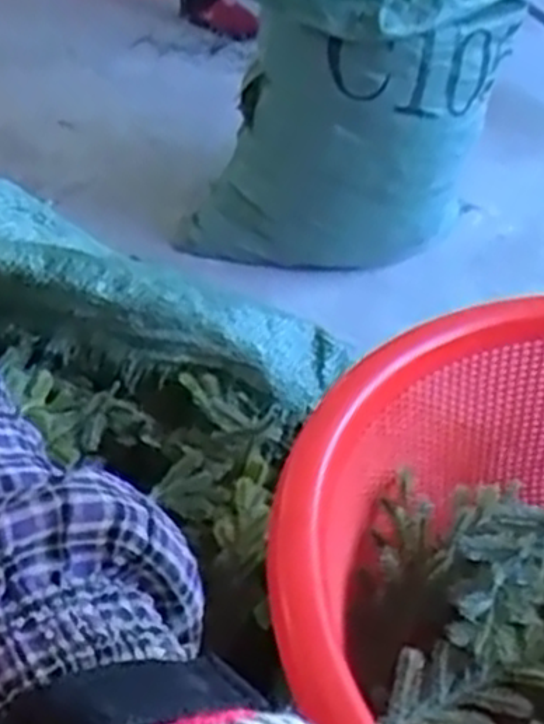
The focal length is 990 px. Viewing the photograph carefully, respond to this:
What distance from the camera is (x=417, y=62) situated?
1.292 meters

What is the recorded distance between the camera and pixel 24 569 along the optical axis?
0.237m

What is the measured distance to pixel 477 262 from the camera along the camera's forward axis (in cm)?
173.0

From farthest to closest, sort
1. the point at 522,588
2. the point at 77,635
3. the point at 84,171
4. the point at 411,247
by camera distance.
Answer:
the point at 84,171 > the point at 411,247 > the point at 522,588 > the point at 77,635

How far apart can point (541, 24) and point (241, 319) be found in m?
1.402

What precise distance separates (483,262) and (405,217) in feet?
0.921

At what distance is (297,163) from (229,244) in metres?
0.193

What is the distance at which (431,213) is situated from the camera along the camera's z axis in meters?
1.480

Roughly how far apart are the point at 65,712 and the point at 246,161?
4.583ft

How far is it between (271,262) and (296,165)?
197mm

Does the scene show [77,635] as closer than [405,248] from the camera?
Yes

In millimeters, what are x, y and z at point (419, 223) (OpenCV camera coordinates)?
(222, -209, 1498)

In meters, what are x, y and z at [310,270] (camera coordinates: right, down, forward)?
(0.061, -0.146, 1.589)

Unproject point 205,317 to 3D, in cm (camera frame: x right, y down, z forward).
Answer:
(-4.7, -3.2, 69.5)

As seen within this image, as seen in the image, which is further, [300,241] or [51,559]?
[300,241]

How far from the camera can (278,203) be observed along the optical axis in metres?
1.519

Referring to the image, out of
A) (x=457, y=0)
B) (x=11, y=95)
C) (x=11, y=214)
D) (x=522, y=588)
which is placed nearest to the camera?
(x=522, y=588)

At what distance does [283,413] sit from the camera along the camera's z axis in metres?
0.711

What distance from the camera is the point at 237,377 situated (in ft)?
2.320

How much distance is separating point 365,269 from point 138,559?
1.344 m

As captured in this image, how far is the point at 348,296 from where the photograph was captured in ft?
5.245

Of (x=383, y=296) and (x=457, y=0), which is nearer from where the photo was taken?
(x=457, y=0)

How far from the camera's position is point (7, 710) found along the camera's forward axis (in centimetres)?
21.0
